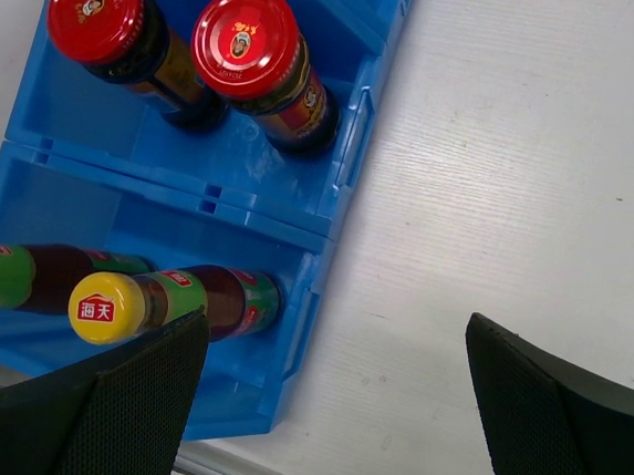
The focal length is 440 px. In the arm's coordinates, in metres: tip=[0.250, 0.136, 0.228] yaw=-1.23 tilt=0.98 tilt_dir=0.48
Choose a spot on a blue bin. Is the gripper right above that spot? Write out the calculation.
Blue bin: pixel (70, 115)
Going straight down, the gripper lands at: (397, 313)
Offset right in the picture ≈ -0.251 m
Offset up in the picture ≈ 0.154 m
Picture right, in the arm's axes = (cos(yaw), sin(yaw)) = (cos(-1.23), sin(-1.23)) = (0.334, -0.942)
Picture up, in the arm's axes = (-sin(yaw), cos(yaw)) = (0.942, 0.334)
Move = offset right × picture right + offset up × picture up = -0.251 × (0.334, -0.942) + 0.154 × (0.942, 0.334) = (0.061, 0.288) m
Target = tip + move = (0.250, 0.136) + (0.061, 0.288) = (0.311, 0.424) m
Distance to move = √(0.061² + 0.288²) = 0.294 m
Lined up (within 0.02 m)? 0.294 ≥ 0.02, so no
